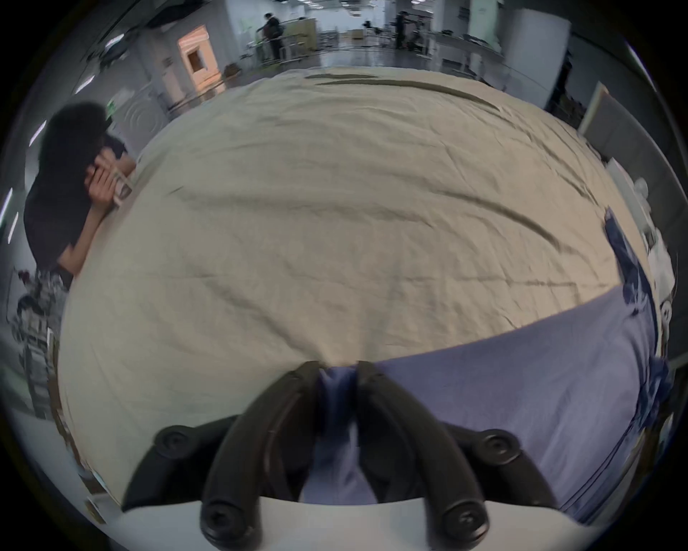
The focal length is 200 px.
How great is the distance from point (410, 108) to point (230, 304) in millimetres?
337

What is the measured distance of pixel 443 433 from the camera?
0.05m

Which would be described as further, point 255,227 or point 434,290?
point 255,227

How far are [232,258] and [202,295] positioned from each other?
0.04 meters

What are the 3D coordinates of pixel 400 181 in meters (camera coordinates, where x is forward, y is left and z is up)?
(0.156, -0.047, 0.080)

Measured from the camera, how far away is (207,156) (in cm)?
21.6

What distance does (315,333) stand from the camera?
0.11 m

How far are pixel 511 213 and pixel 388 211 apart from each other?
4.67 inches

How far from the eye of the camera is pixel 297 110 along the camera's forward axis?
0.793 ft

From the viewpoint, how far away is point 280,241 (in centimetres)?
14.1

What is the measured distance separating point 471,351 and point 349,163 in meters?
0.18

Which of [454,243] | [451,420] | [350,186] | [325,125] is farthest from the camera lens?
[325,125]

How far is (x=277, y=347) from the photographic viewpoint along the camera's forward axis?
0.367ft

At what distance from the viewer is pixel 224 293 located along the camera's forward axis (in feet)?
0.42

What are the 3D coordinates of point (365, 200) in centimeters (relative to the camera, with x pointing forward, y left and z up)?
(14.9, -1.6, 5.8)

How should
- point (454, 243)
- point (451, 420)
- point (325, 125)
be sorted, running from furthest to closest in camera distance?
point (325, 125), point (454, 243), point (451, 420)

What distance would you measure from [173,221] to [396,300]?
0.24 metres

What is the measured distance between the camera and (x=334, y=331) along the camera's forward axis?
113mm

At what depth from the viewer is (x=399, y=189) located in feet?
0.50

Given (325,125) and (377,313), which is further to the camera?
(325,125)

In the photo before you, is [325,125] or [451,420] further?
[325,125]

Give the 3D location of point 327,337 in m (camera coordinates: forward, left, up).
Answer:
(0.112, 0.009, -0.034)

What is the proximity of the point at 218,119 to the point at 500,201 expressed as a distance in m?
0.51
